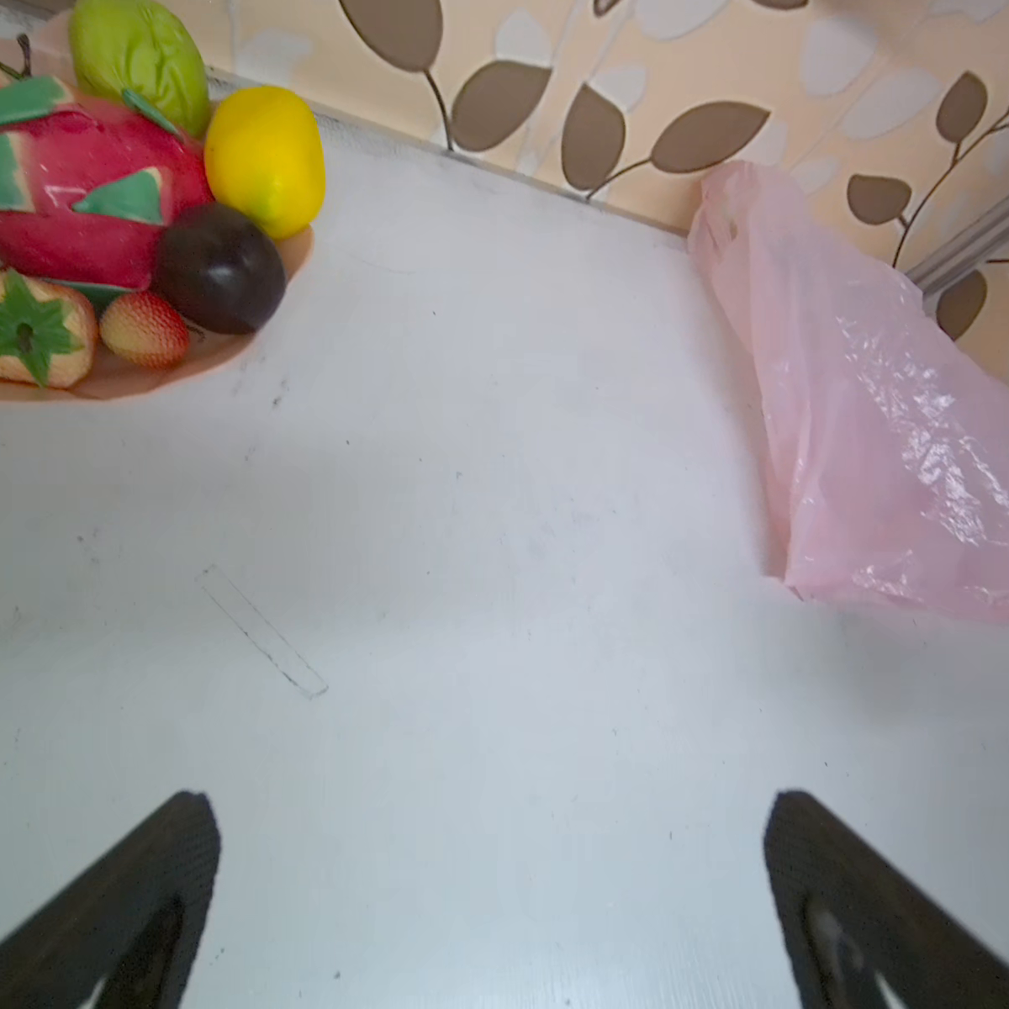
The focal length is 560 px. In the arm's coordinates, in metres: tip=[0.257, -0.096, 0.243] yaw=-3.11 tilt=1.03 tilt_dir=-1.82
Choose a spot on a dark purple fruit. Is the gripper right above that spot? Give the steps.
Dark purple fruit: at (219, 267)
Going straight down, the gripper lands at: (296, 837)
Offset right in the image: about -0.085 m
Offset up in the image: about 0.231 m
Image right, in the arm's axes = (cos(yaw), sin(yaw)) = (cos(-3.11), sin(-3.11)) = (-1.000, -0.032)
Image up, in the arm's axes = (-sin(yaw), cos(yaw)) = (0.032, -1.000)
Move = offset right * image right + offset up * image up = -0.085 * (-1.000, -0.032) + 0.231 * (0.032, -1.000) = (0.092, -0.228) m
New position = tip + move = (0.257, -0.096) + (0.092, -0.228) = (0.349, -0.324) m
Length of the move = sqrt(0.092^2 + (-0.228)^2) = 0.246 m
Lined up (within 0.02 m)? 0.246 >= 0.02, so no
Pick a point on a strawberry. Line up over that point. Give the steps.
Strawberry: at (140, 327)
Going straight down, the gripper lands at: (296, 837)
Offset right in the image: about -0.116 m
Offset up in the image: about 0.211 m
Image right, in the arm's axes = (cos(yaw), sin(yaw)) = (cos(-3.11), sin(-3.11)) = (-1.000, -0.032)
Image up, in the arm's axes = (-sin(yaw), cos(yaw)) = (0.032, -1.000)
Move = offset right * image right + offset up * image up = -0.116 * (-1.000, -0.032) + 0.211 * (0.032, -1.000) = (0.123, -0.207) m
New position = tip + move = (0.257, -0.096) + (0.123, -0.207) = (0.380, -0.303) m
Length of the move = sqrt(0.123^2 + (-0.207)^2) = 0.241 m
Lined up to begin with (within 0.02 m)? 0.241 >= 0.02, so no
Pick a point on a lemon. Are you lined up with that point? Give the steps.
Lemon: at (264, 145)
Going straight down, the gripper lands at: (296, 837)
Offset right in the image: about -0.078 m
Offset up in the image: about 0.293 m
Image right, in the arm's axes = (cos(yaw), sin(yaw)) = (cos(-3.11), sin(-3.11)) = (-1.000, -0.032)
Image up, in the arm's axes = (-sin(yaw), cos(yaw)) = (0.032, -1.000)
Move = offset right * image right + offset up * image up = -0.078 * (-1.000, -0.032) + 0.293 * (0.032, -1.000) = (0.087, -0.291) m
New position = tip + move = (0.257, -0.096) + (0.087, -0.291) = (0.344, -0.387) m
Length of the move = sqrt(0.087^2 + (-0.291)^2) = 0.304 m
Lined up (within 0.02 m)? 0.304 >= 0.02, so no
